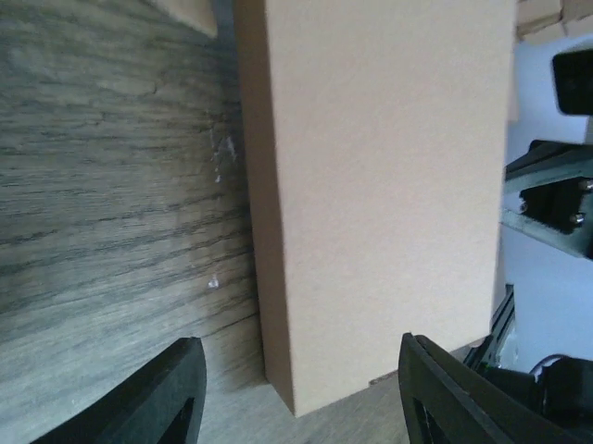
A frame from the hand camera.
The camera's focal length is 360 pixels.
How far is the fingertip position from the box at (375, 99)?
106 mm
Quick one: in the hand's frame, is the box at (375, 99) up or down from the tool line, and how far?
56 mm up
